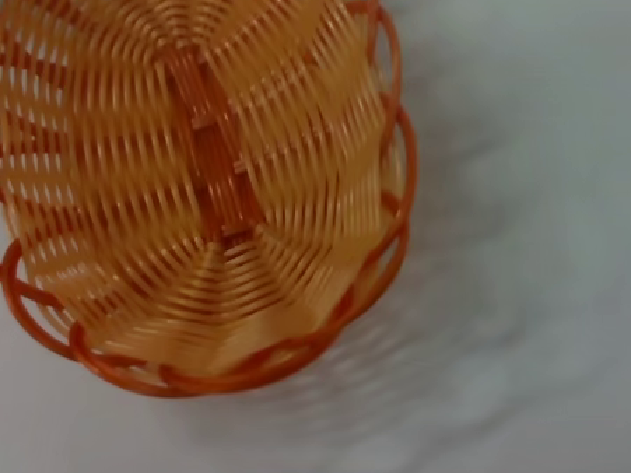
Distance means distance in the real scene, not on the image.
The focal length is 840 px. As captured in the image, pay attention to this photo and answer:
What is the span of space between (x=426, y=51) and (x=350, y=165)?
59 millimetres

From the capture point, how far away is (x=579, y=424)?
21.9 centimetres

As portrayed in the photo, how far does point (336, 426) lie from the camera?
0.229m

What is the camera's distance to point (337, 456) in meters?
0.226

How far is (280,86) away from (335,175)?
37 mm

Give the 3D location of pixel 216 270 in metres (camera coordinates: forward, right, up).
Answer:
(0.241, -0.028, -0.010)

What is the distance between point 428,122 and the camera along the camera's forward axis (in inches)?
10.27

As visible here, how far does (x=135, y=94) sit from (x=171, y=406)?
9.8 centimetres

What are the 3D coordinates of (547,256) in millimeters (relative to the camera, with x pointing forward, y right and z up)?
(238, 66, -6)

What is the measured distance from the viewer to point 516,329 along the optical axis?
23.1 centimetres

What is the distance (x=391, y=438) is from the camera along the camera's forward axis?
225 mm

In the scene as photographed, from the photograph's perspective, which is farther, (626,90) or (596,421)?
(626,90)

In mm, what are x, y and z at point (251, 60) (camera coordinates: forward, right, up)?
(266, -20, 55)

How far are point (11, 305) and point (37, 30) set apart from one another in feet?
0.315

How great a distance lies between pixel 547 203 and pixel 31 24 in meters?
0.165

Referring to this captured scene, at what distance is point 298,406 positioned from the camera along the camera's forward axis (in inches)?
9.15

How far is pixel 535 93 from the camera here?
0.259 meters

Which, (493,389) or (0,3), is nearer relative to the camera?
(493,389)

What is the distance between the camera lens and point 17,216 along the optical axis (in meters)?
0.232

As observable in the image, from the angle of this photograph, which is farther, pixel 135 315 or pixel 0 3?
pixel 0 3

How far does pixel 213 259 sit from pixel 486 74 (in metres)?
0.103
